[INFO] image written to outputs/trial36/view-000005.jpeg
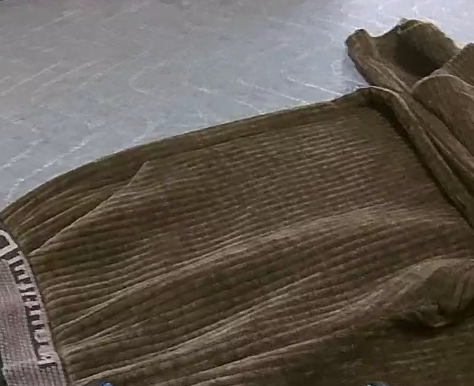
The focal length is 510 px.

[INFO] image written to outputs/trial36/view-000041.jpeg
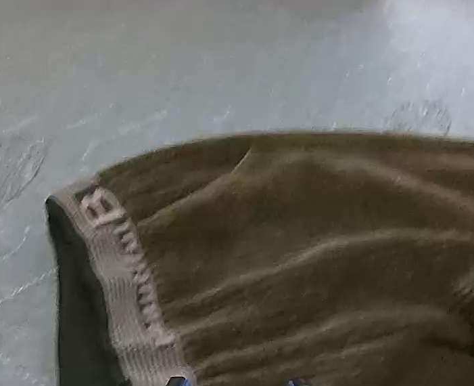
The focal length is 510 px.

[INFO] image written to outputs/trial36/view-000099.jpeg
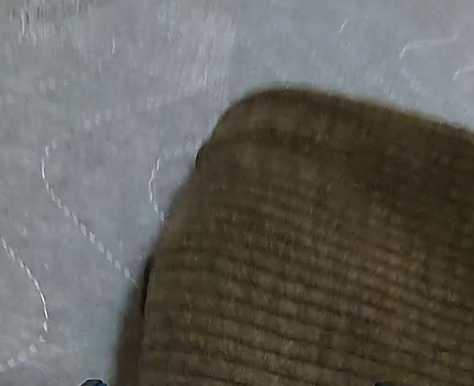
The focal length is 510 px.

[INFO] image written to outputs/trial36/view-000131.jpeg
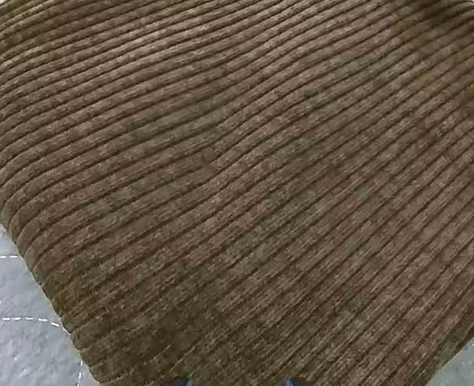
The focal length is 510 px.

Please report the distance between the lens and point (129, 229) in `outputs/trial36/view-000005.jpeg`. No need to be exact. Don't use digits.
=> thirty-four centimetres
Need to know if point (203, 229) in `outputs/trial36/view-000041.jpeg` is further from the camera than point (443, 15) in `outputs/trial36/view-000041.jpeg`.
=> no
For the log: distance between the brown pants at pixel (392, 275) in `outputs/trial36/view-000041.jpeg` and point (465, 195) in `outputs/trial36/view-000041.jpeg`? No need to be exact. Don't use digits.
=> fifteen centimetres
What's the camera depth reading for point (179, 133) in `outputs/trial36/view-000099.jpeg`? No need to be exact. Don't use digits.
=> twenty-five centimetres
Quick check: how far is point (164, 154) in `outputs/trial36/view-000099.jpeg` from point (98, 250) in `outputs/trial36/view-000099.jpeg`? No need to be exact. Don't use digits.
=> six centimetres
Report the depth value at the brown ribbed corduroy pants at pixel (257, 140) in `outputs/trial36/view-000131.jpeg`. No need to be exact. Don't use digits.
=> nineteen centimetres
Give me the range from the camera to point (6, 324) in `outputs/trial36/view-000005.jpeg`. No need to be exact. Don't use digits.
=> twenty-eight centimetres
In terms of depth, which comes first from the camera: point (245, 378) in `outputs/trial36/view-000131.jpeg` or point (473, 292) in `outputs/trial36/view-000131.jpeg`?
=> point (245, 378) in `outputs/trial36/view-000131.jpeg`
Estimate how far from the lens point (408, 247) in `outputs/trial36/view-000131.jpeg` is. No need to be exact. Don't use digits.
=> eighteen centimetres
